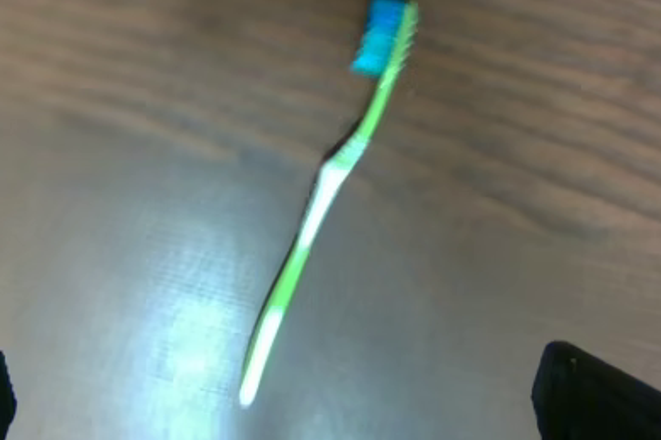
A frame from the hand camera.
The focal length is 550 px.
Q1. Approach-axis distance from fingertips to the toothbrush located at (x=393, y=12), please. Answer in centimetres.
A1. Around 15.5 cm.

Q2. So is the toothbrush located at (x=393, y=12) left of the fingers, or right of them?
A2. Right.

